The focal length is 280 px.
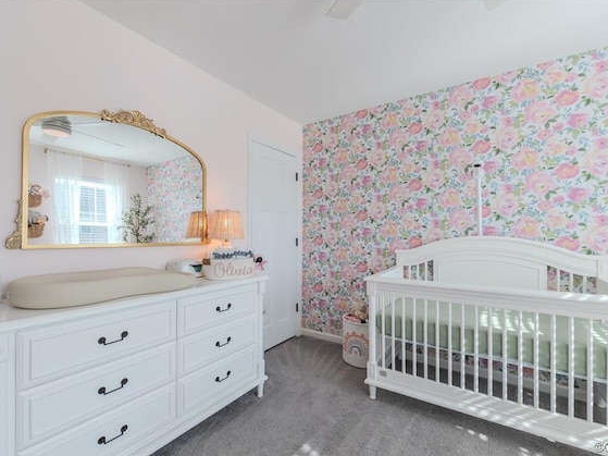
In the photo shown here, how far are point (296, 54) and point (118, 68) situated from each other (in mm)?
1100

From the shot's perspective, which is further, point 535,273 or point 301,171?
point 301,171

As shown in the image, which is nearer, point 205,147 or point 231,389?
point 231,389

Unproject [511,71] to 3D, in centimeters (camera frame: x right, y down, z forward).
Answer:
(161, -121, 213)

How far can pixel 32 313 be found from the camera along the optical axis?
1099mm

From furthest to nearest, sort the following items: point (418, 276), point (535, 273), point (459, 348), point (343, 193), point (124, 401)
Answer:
point (343, 193) → point (418, 276) → point (535, 273) → point (459, 348) → point (124, 401)

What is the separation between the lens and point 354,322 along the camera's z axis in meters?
2.49

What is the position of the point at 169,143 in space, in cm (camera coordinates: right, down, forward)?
(-90, -57, 193)

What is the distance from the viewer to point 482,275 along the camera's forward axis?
2.19m

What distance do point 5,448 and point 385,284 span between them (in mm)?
1854

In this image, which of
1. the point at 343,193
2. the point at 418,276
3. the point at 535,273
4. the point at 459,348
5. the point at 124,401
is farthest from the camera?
the point at 343,193

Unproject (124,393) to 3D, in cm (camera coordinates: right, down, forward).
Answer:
(-81, 75, 131)

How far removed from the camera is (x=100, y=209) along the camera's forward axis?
163 cm

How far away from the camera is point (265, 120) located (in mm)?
2743

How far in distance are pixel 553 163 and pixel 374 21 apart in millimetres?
1626

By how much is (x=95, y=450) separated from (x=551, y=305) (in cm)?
224

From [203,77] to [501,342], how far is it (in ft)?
8.79

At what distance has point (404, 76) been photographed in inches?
87.6

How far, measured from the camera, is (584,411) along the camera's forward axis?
68.4 inches

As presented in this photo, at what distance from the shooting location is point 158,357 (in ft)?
4.65

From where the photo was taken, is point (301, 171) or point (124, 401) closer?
point (124, 401)

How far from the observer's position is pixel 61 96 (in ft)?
4.91

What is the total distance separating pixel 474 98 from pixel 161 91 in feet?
7.80
